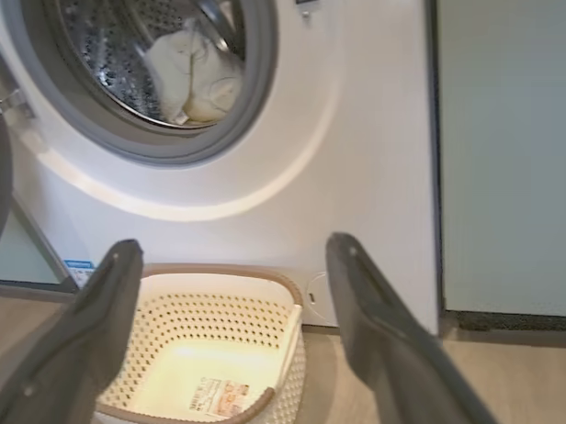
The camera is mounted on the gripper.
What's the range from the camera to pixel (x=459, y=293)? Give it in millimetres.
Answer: 548 millimetres
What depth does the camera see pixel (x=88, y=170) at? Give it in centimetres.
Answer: 59 centimetres
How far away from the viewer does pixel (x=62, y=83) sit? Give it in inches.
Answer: 21 inches
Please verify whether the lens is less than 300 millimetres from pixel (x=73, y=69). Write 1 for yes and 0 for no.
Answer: 0
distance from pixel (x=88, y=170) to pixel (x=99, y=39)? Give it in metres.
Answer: 0.26 metres
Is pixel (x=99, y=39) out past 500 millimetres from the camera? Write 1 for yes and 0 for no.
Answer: 1
